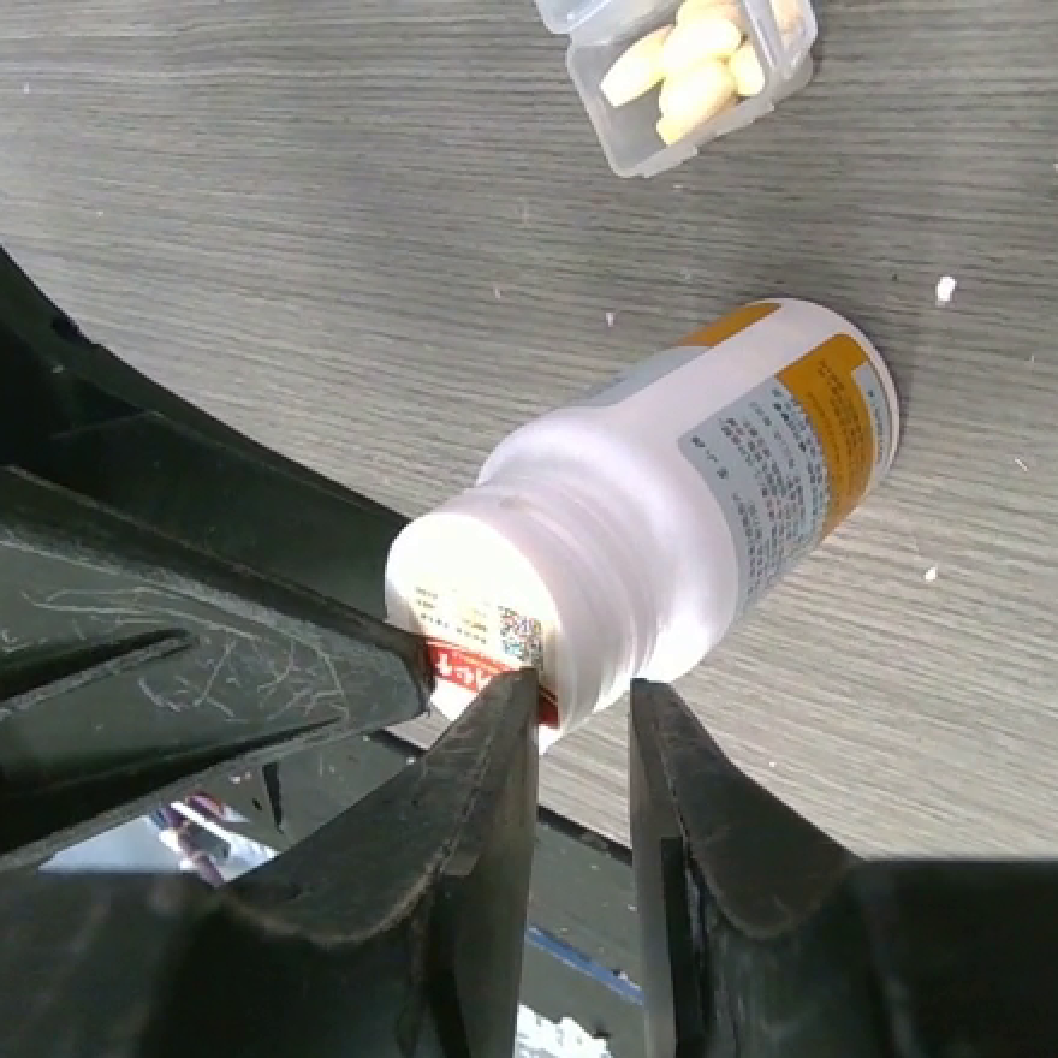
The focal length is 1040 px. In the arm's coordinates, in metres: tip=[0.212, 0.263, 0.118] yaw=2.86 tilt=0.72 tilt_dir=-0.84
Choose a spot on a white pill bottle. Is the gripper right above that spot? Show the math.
White pill bottle: pixel (657, 494)
Where the gripper would land: (576, 698)
Gap right in the picture: about -0.002 m
Gap up in the picture: about 0.023 m
Picture right, in the arm's axes = (cos(yaw), sin(yaw)) = (cos(2.86), sin(2.86)) = (-0.961, 0.278)
Picture up, in the arm's axes = (-sin(yaw), cos(yaw)) = (-0.278, -0.961)
Move = gap right * picture right + gap up * picture up = -0.002 * (-0.961, 0.278) + 0.023 * (-0.278, -0.961) = (-0.004, -0.023) m
Target = tip + move = (0.212, 0.263) + (-0.004, -0.023) = (0.208, 0.240) m
Distance to move = sqrt((-0.004)^2 + (-0.023)^2) = 0.023 m
Lined up (within 0.02 m)? 0.023 >= 0.02, so no
